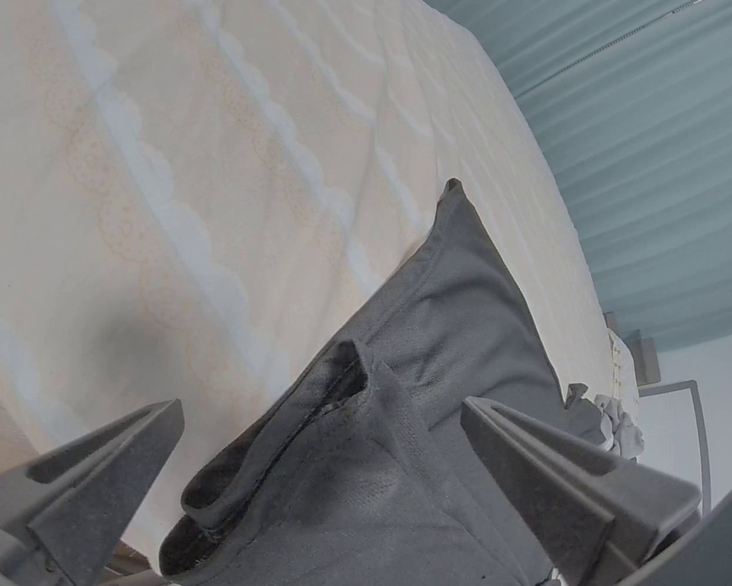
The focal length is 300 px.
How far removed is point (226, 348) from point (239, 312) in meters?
0.015

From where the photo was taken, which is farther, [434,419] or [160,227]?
[434,419]

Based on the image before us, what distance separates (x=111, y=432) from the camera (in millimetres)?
56

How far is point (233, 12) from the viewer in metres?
0.131

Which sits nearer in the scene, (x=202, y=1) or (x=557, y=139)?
(x=202, y=1)

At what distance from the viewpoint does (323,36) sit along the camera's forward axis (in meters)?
0.195

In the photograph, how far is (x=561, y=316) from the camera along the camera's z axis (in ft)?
1.656

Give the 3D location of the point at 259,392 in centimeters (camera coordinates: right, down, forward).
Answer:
(-4.0, 3.9, 11.2)

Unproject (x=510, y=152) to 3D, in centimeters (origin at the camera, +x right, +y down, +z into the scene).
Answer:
(29.2, -26.7, 53.9)

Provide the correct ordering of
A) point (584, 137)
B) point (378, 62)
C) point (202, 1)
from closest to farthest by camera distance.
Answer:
point (202, 1) < point (378, 62) < point (584, 137)

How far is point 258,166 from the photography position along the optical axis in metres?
0.128

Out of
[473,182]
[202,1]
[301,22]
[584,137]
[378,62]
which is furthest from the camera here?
[584,137]

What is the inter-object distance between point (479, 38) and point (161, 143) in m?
1.600

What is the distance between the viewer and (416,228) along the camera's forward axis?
0.696 feet

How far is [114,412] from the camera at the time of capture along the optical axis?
75 mm

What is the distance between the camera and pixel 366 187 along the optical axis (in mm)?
181

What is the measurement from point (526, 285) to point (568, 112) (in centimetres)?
128.6

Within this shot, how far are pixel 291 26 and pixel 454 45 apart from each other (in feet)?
1.962

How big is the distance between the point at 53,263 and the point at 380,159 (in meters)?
0.194

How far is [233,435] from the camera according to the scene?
0.102m

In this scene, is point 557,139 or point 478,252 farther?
point 557,139

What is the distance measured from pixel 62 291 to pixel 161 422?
0.052 metres

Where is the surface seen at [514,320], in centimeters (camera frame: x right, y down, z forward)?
(14.9, 3.0, 29.8)
